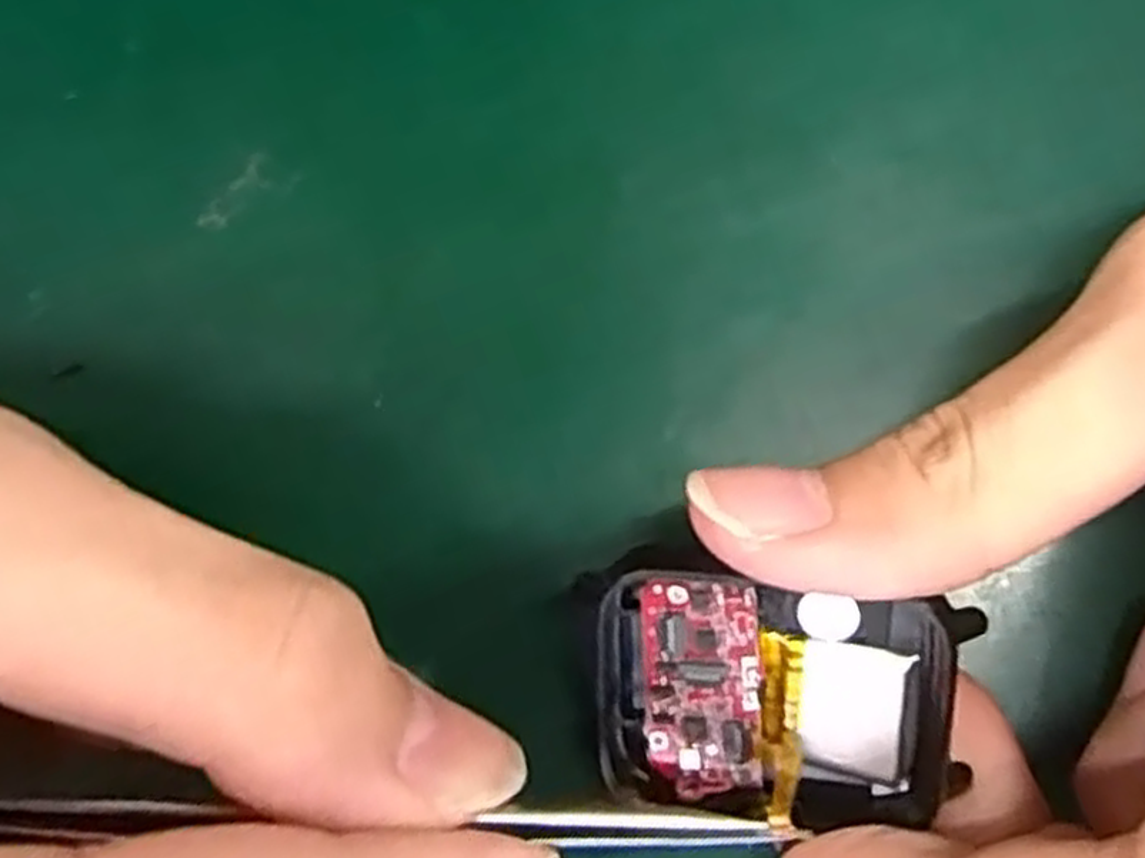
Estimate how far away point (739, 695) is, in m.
0.12
